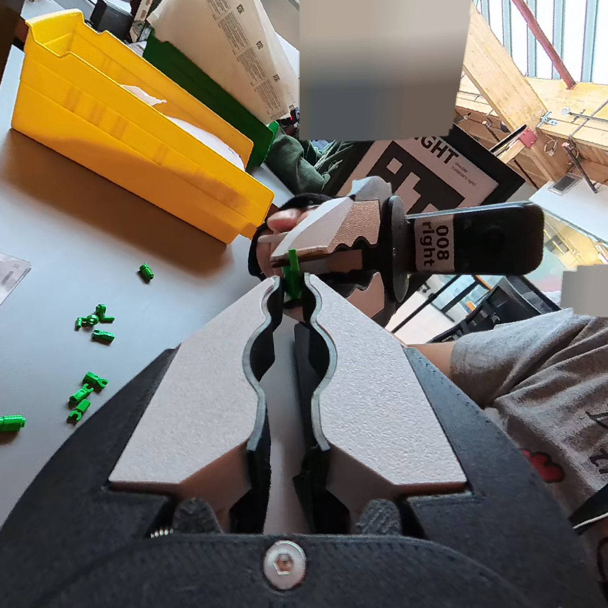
Does the green bin near [209, 89] appear deeper in the image than the grey table near [106, 234]? yes
Work out how far the yellow bin near [125, 122] is from the camera's viewpoint. Report lengths in centimetres. Tell me briefly. Its depth is about 38.5 centimetres.
Out of pixel [587, 436] and pixel [546, 378], which is closer in? Tell me briefly. Pixel [587, 436] is nearer the lens.
Quick check: how far is the yellow bin near [125, 122] from the grey table near [106, 234] in centimetres? Tell me briefly. Approximately 13.0 centimetres.
Which is further into the scene, pixel [429, 605] or pixel [13, 305]? Tell me briefly. Pixel [13, 305] is further away.
In this picture, how far from the camera is pixel [39, 103] in centimetres? Tell me briefly. Somewhere near 35.9 centimetres.
